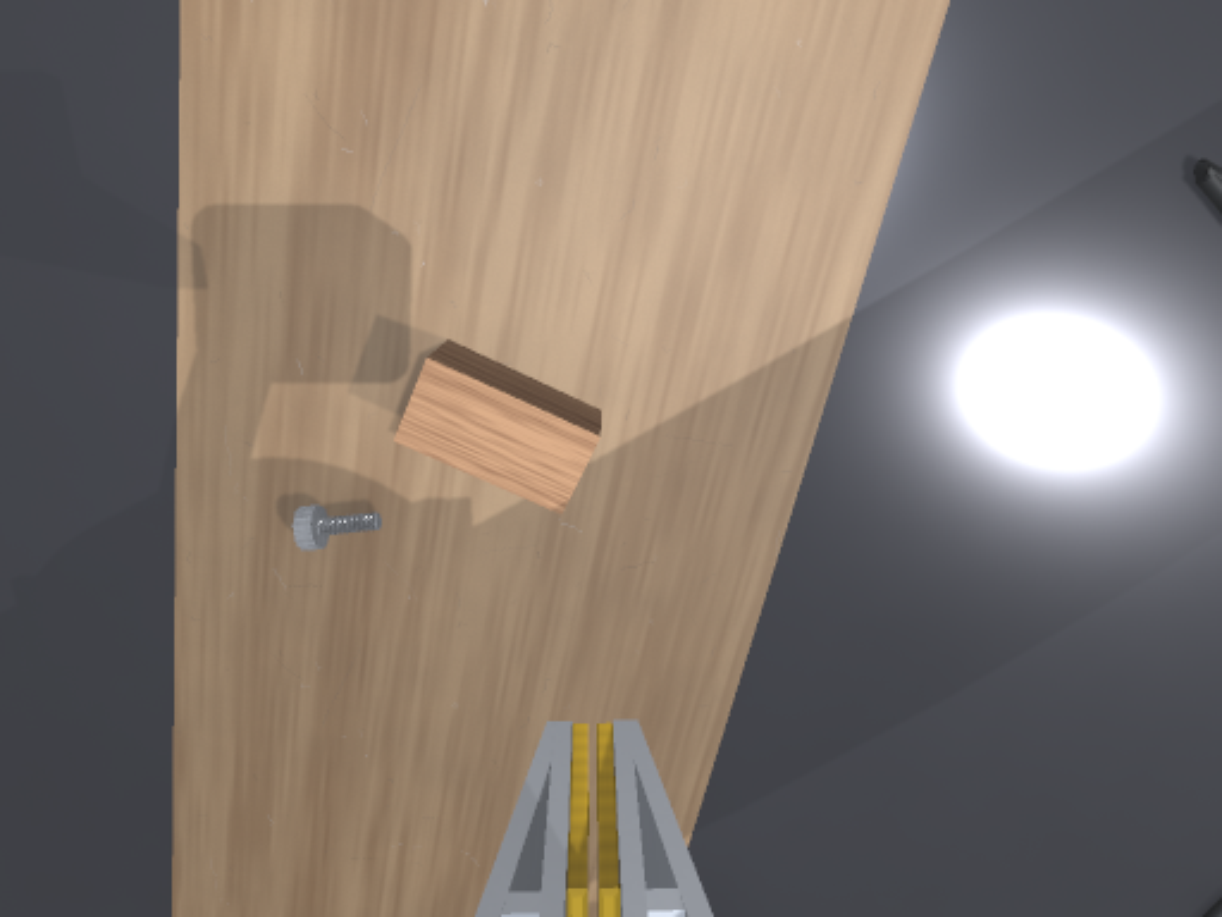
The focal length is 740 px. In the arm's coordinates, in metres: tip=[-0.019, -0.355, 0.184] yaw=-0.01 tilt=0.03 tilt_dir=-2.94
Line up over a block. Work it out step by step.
Block: pixel (500, 426)
Spot straight below the gripper: (604, 408)
Gap right in the picture ≈ -0.029 m
Gap up in the picture ≈ 0.002 m
Picture right, in the arm's axes = (cos(yaw), sin(yaw)) = (cos(-0.01), sin(-0.01)) = (1.000, -0.010)
Picture up, in the arm's axes = (-sin(yaw), cos(yaw)) = (0.010, 1.000)
Move = gap right × picture right + gap up × picture up = -0.029 × (1.000, -0.010) + 0.002 × (0.010, 1.000) = (-0.029, 0.002) m
Target = tip + move = (-0.019, -0.355) + (-0.029, 0.002) = (-0.048, -0.353) m
Distance to move = √((-0.029)² + 0.002²) = 0.029 m
Lined up before moving (within 0.02 m)? 0.029 ≥ 0.02, so no
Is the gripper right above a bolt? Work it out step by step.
Bolt: pixel (325, 526)
Spot straight below the gripper: (604, 408)
Gap right in the picture ≈ -0.090 m
Gap up in the picture ≈ -0.037 m
Picture right, in the arm's axes = (cos(yaw), sin(yaw)) = (cos(-0.01), sin(-0.01)) = (1.000, -0.010)
Picture up, in the arm's axes = (-sin(yaw), cos(yaw)) = (0.010, 1.000)
Move = gap right × picture right + gap up × picture up = -0.090 × (1.000, -0.010) + (-0.037) × (0.010, 1.000) = (-0.090, -0.036) m
Target = tip + move = (-0.019, -0.355) + (-0.090, -0.036) = (-0.109, -0.391) m
Distance to move = √((-0.090)² + (-0.036)²) = 0.097 m
Lined up (within 0.02 m)? 0.097 ≥ 0.02, so no
